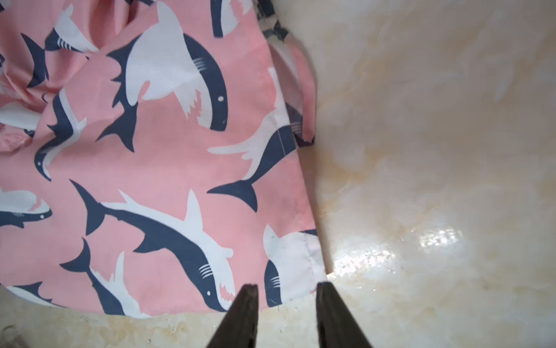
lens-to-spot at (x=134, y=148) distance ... 180 mm.
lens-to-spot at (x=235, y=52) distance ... 160 mm.
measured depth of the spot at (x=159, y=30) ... 177 mm.
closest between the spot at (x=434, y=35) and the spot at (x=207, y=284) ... The spot at (x=434, y=35).
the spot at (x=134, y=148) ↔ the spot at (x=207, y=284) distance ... 123 mm.
